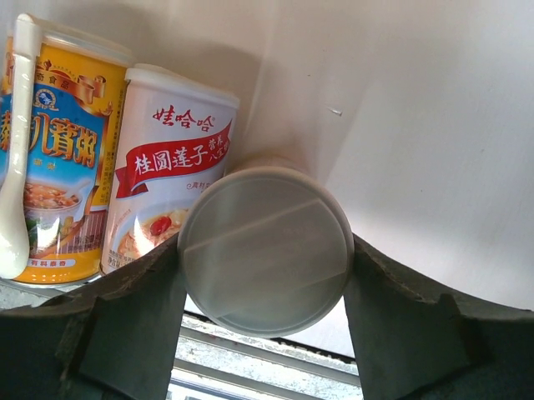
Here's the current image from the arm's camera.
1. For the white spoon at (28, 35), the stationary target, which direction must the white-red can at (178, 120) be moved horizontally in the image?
Left.
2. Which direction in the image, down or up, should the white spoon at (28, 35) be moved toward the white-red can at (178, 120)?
Down.
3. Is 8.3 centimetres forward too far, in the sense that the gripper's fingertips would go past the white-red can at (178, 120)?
Yes.
